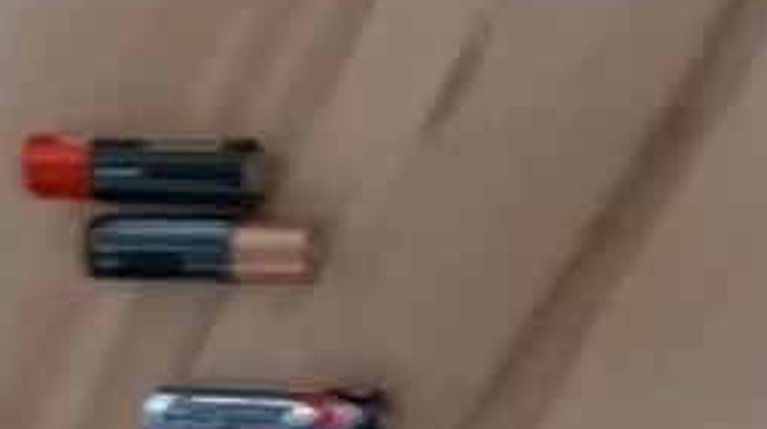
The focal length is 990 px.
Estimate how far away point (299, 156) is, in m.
0.20
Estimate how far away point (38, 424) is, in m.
0.22
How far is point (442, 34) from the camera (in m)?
0.19
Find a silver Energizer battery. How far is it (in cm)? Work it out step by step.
Position in the image: (199, 415)
Edges: (144, 418), (384, 423)
Span in pixels = sqrt((384 - 144)**2 + (423 - 418)**2) = 240 px
True span ~ 5.0 cm
Depth = focal length * true span / span in pixels = 990 * 5.0 / 240 = 20.6 cm
